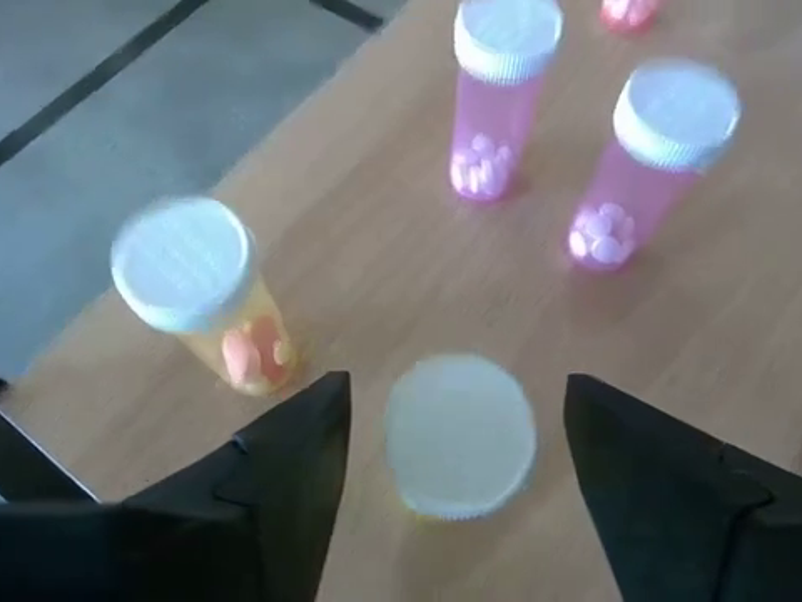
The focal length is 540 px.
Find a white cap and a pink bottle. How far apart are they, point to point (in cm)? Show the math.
White cap: at (184, 249), depth: about 10.6 cm
Pink bottle: at (677, 109), depth: about 12.2 cm
Difference across the image: about 11.0 cm
Depth difference = 12.2 - 10.6 = 1.6 cm
Total distance = sqrt(difference across the image^2 + depth difference^2) = sqrt(11.0^2 + 1.6^2) = 11.1 cm
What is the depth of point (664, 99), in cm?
12.3
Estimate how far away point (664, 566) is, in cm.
7.4
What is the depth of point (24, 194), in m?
1.337
